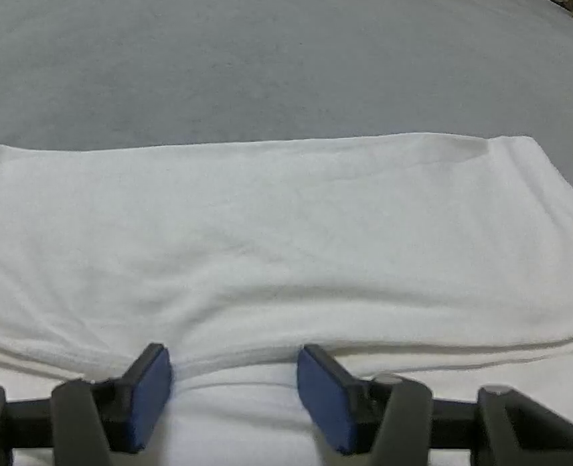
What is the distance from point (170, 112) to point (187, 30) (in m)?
0.119

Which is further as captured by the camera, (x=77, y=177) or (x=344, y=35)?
(x=344, y=35)

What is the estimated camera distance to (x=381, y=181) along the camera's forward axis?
0.242 m

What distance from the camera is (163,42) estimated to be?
0.328 m

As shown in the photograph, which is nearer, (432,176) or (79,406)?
(79,406)

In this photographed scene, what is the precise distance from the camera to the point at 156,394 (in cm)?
11.7

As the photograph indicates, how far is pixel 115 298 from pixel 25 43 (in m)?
0.246

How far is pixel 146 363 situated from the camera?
0.119 m

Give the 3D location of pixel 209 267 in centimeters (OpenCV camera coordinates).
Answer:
(-2.9, 1.3, 18.5)

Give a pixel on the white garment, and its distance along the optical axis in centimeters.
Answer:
(229, 250), 19.2 centimeters

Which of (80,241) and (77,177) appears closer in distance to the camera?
(80,241)

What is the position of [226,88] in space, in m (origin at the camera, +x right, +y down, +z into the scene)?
(-0.035, -0.087, 0.293)

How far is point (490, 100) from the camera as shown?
0.354 m

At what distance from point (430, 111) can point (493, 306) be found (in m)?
0.168

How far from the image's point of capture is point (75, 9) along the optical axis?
35.9 centimetres

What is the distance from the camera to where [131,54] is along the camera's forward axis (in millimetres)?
309

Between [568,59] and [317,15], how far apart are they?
309 millimetres

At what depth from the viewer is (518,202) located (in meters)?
0.252

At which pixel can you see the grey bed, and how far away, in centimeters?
[162,16], 36.3 centimeters
